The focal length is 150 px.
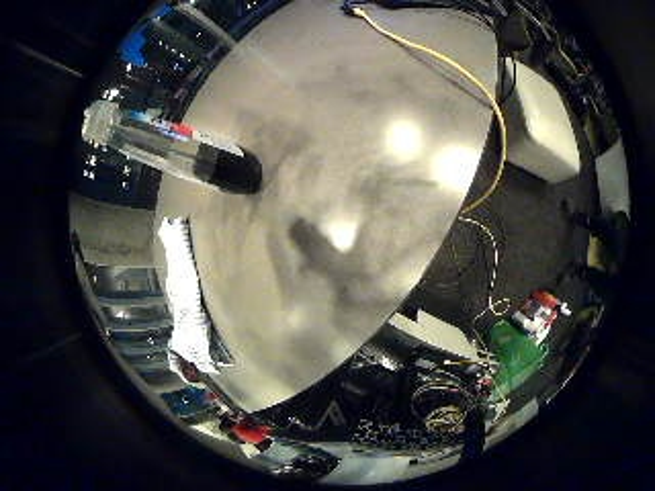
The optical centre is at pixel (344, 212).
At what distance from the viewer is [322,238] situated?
0.129 meters

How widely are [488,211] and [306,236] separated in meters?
0.928

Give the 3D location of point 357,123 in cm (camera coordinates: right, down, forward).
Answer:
(0.9, -7.5, 13.3)

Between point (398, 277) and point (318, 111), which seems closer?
point (398, 277)

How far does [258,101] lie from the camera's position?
0.192m

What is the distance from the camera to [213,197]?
0.642 ft

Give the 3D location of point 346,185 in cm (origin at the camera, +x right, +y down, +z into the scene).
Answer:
(0.0, -1.6, 12.9)

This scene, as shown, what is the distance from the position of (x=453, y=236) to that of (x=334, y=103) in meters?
0.824

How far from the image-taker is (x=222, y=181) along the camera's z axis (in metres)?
0.116

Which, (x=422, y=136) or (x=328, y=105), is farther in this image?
(x=328, y=105)

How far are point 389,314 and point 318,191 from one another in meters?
0.120

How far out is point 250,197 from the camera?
0.164 meters

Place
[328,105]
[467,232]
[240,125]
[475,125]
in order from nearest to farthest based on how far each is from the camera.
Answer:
[475,125], [328,105], [240,125], [467,232]

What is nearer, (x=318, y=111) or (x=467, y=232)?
(x=318, y=111)

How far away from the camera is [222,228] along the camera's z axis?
0.179 metres

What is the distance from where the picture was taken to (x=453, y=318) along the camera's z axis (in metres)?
0.610

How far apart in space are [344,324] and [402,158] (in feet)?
0.486

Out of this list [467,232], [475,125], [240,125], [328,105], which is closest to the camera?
[475,125]

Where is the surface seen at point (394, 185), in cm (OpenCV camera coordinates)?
(3.6, -1.5, 11.7)

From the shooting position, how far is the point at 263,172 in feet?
0.531

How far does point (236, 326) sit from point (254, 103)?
34.5 cm

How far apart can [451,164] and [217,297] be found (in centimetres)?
34.4

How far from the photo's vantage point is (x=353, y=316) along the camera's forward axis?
112mm
